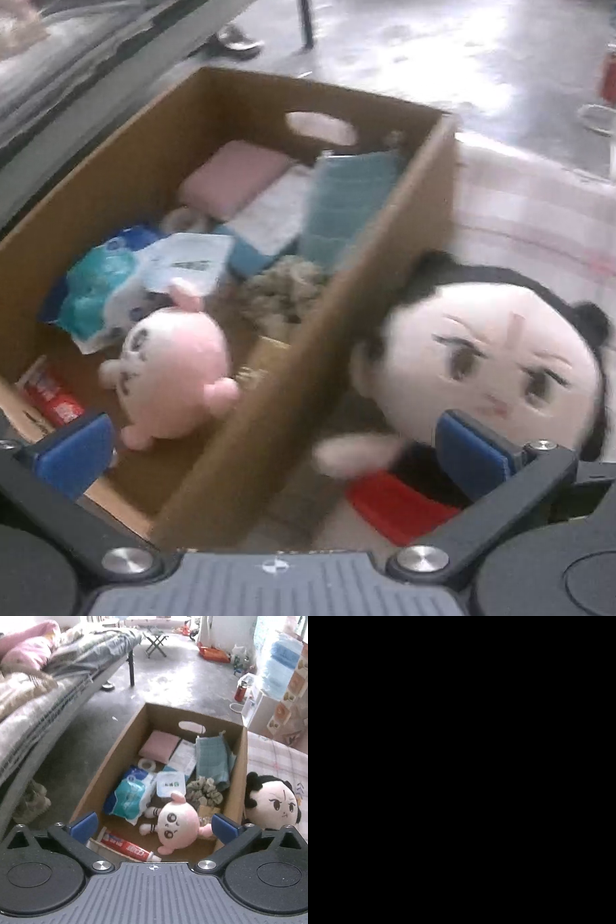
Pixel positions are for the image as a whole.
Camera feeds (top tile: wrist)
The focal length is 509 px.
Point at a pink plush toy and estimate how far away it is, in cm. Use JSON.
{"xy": [172, 374], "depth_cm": 33.1}
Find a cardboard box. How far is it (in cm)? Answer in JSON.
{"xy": [57, 239], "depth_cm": 43.2}
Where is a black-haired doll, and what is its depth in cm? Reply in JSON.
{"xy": [490, 353], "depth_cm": 25.4}
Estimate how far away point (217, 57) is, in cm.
153.7
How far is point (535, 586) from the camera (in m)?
0.048
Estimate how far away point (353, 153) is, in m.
0.471
